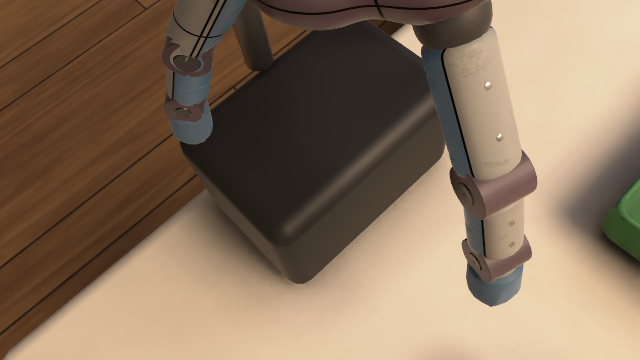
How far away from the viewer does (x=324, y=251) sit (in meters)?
0.291

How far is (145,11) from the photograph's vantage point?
1456 mm

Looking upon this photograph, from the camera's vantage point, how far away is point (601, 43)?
37.3cm

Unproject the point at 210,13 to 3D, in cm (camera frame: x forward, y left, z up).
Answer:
(16.6, 3.4, 5.2)

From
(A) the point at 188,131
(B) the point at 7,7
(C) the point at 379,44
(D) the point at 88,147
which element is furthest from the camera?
(B) the point at 7,7

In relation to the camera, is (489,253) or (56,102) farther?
(56,102)

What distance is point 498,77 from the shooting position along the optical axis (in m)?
0.133

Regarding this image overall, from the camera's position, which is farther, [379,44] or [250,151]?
[379,44]

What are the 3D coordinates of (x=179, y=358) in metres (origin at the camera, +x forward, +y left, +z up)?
(0.304, 0.080, -0.102)

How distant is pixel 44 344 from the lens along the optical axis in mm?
316

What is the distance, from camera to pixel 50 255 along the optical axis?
1.146 m

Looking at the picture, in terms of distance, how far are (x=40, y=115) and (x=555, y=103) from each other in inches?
51.12

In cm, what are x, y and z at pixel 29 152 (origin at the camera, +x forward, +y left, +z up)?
(127.8, 69.8, 6.6)

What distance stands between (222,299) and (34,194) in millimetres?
1085

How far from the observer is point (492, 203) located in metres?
0.147

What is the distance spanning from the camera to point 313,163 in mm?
261

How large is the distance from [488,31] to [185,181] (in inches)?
44.15

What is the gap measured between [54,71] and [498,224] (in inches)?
57.96

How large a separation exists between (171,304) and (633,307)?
0.859 feet

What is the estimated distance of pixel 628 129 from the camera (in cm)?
34.0

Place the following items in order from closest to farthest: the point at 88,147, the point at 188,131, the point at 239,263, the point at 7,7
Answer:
the point at 188,131, the point at 239,263, the point at 88,147, the point at 7,7

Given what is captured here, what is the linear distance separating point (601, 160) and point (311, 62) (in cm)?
19.3

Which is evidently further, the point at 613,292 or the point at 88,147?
the point at 88,147
